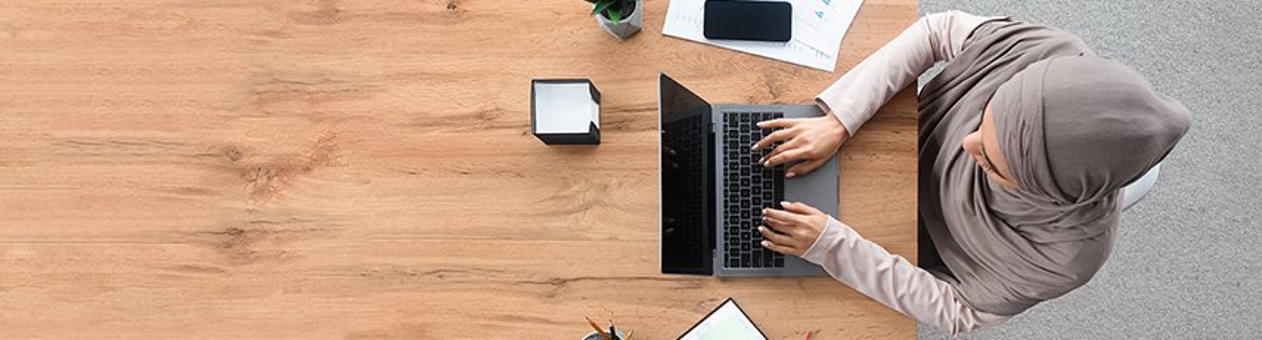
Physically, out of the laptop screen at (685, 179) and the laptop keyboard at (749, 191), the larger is the laptop screen.
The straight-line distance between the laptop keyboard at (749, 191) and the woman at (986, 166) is 356 mm.
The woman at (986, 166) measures 482 mm across.
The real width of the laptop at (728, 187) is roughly 310 mm.
